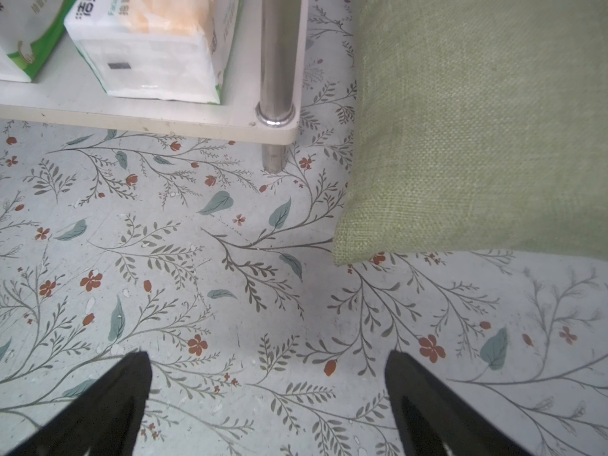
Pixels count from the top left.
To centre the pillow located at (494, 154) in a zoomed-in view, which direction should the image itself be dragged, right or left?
Left.

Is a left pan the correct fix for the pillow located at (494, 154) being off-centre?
No.

